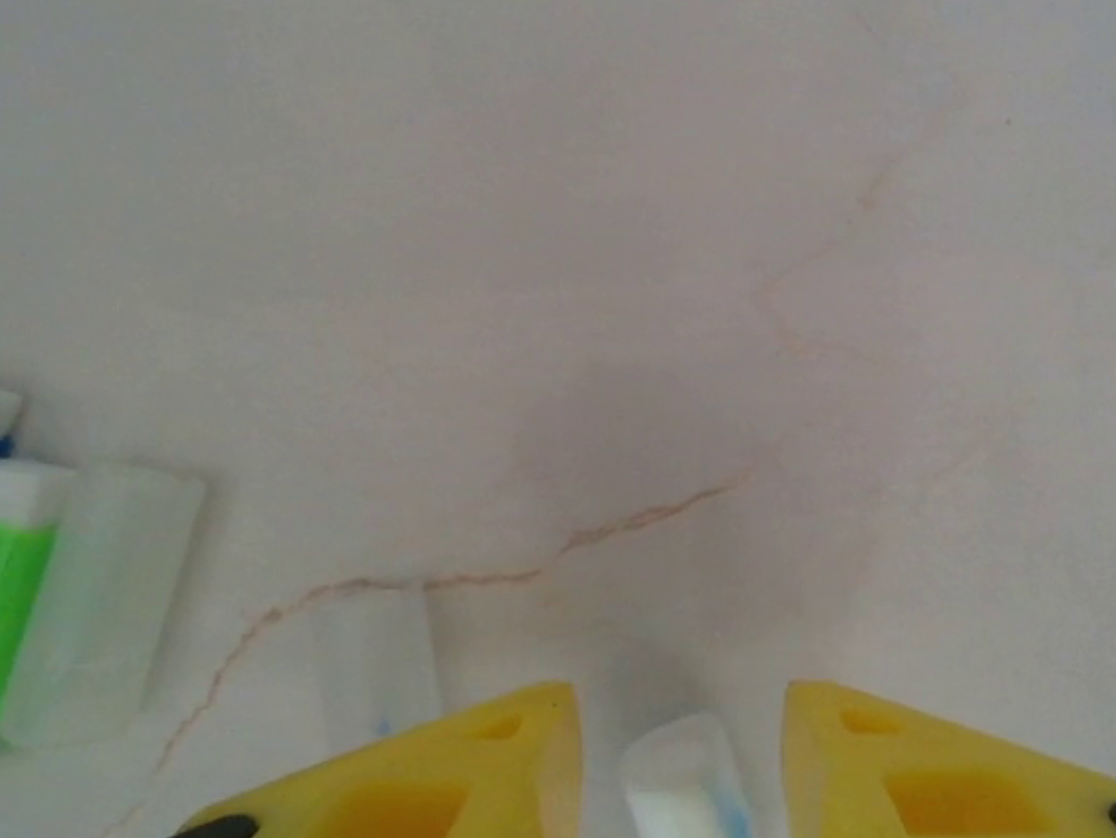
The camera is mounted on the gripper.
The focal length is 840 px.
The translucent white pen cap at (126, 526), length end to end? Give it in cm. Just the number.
3.8
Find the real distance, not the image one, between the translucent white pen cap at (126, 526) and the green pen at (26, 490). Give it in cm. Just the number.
1.3
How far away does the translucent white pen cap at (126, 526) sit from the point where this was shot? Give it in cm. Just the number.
11.5
